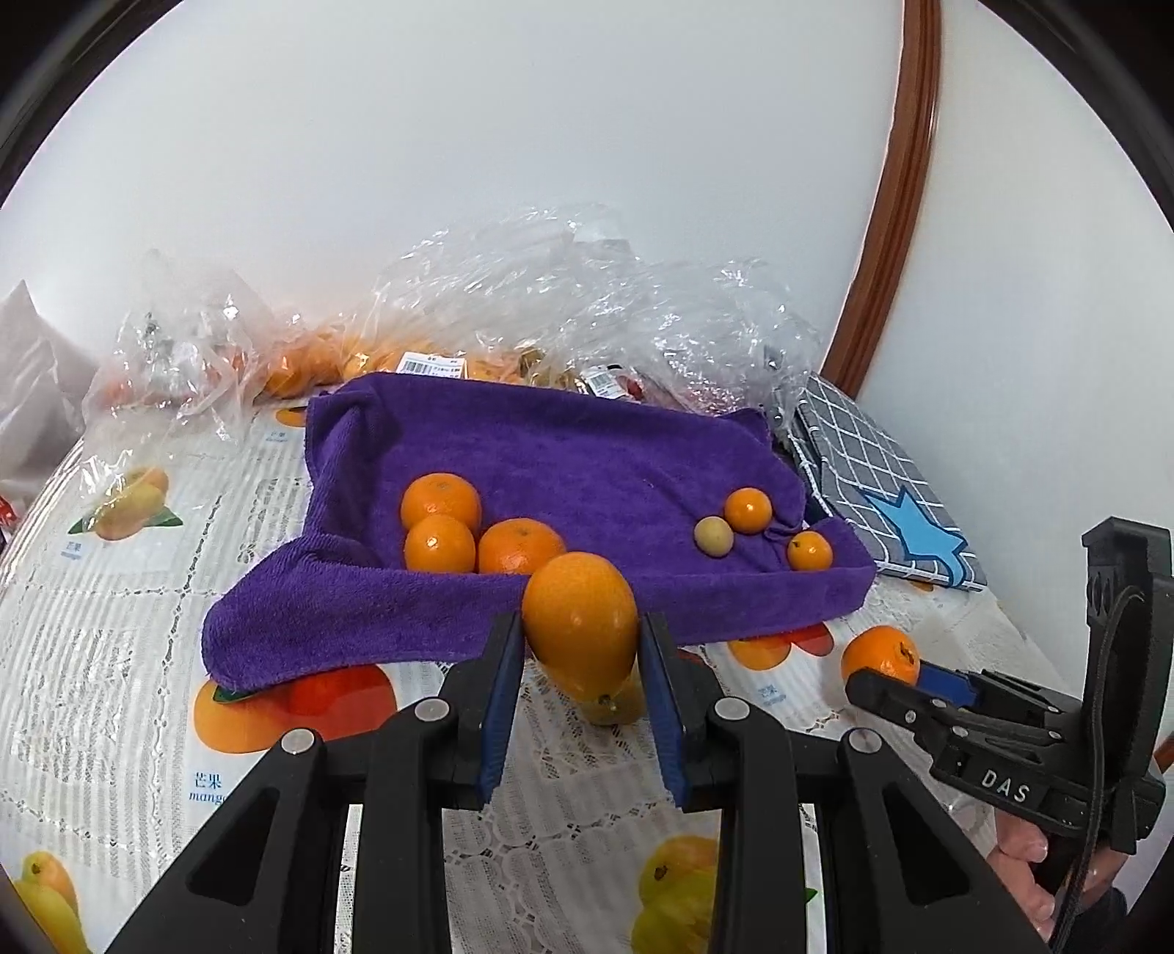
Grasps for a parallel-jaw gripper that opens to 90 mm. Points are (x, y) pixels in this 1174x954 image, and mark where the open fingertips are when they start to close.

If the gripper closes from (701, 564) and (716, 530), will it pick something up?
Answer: Yes

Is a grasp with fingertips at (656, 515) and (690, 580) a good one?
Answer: No

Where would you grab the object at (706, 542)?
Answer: [[691, 517], [732, 578]]

